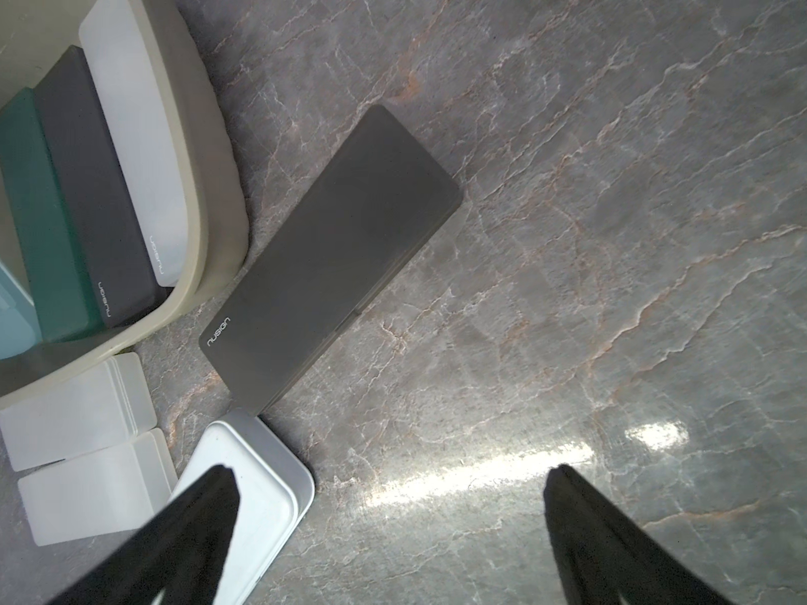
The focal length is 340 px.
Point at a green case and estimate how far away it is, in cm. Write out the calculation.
Location: (63, 293)
Edge pixels: (7, 103), (75, 339)
Apparent span = √((75 − 7)² + (339 − 103)²) = 246 px
Physical span ≈ 19.1 cm
Depth = focal length × physical span ÷ apparent span = 340 × 19.1 ÷ 246 = 26.4 cm
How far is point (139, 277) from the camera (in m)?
0.246
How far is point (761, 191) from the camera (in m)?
0.152
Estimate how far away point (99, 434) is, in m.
0.288
